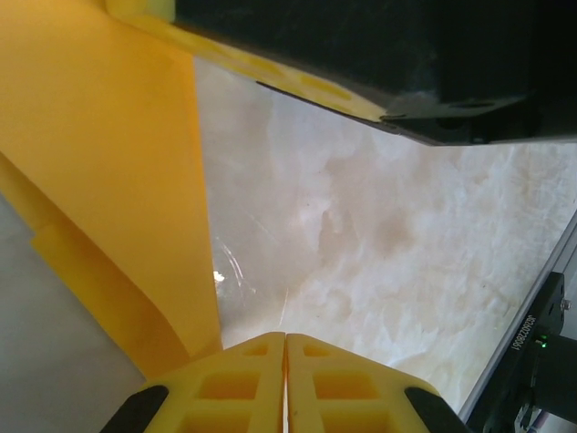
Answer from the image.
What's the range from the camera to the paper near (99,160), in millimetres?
The camera is 74mm from the paper near (99,160).
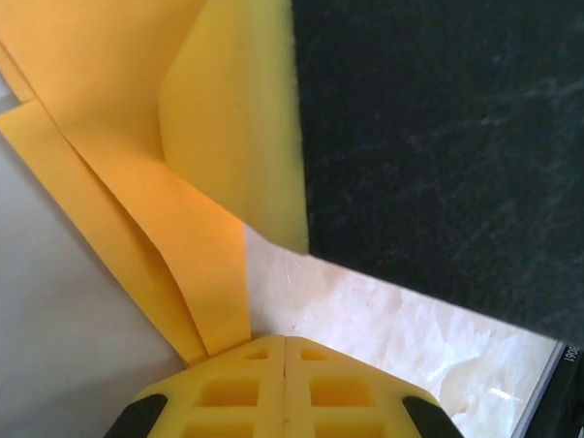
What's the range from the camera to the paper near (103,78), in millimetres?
The camera is 62mm from the paper near (103,78).
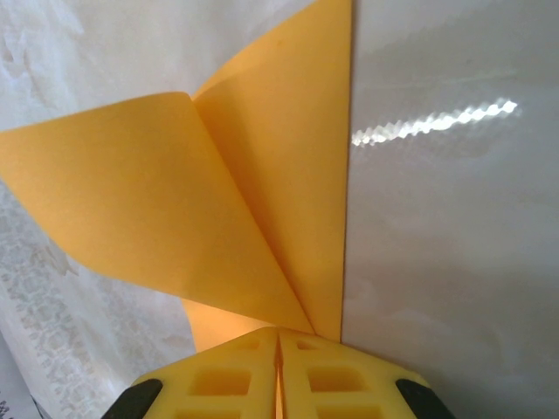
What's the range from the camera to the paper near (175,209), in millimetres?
The camera is 68mm from the paper near (175,209).
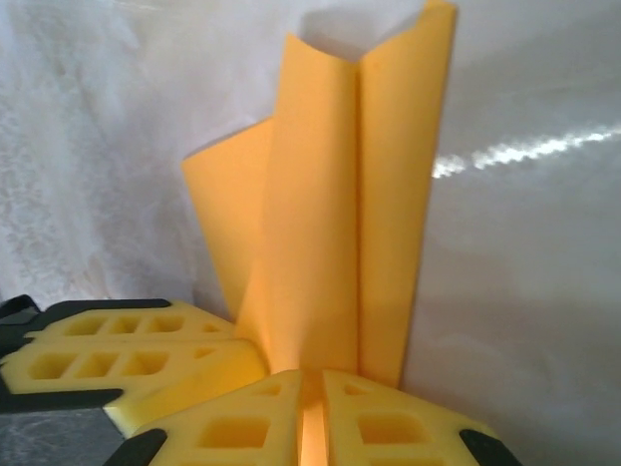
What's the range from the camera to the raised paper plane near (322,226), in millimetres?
The camera is 81mm from the raised paper plane near (322,226).
